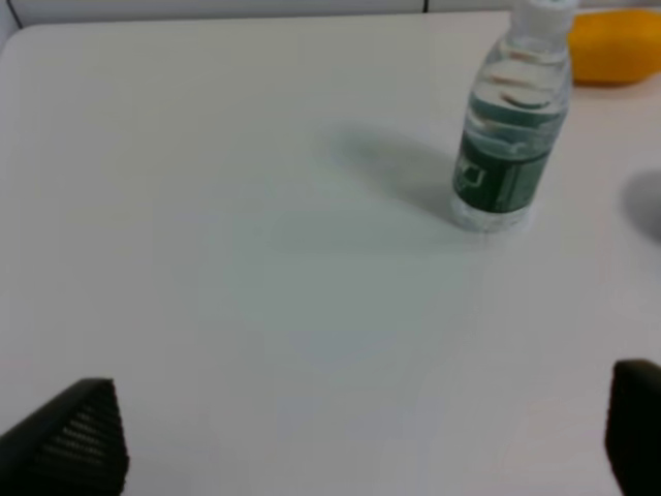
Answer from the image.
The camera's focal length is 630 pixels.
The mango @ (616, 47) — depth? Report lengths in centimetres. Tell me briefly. In camera coordinates, the mango @ (616, 47) has a depth of 50.7cm.
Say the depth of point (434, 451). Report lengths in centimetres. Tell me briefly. From the viewpoint of this photo, point (434, 451) is 34.0cm away.
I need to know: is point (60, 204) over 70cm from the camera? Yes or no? No
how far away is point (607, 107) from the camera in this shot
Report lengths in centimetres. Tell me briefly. The z-distance from the camera to point (607, 107) is 52.7cm.
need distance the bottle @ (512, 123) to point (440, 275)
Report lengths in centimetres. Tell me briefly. The Euclidean distance from the bottle @ (512, 123) to point (440, 275) measures 10.9cm.
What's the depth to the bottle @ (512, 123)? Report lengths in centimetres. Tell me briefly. The bottle @ (512, 123) appears at a camera distance of 36.2cm.
